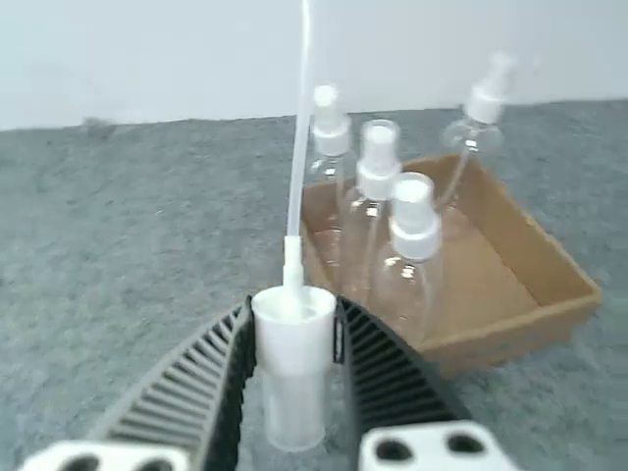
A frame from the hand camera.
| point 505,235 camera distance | 0.36 m |
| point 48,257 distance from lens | 0.37 m |
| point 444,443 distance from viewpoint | 0.07 m |
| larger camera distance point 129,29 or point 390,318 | Point 129,29 |
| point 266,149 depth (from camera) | 0.45 m |
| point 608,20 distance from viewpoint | 0.47 m |
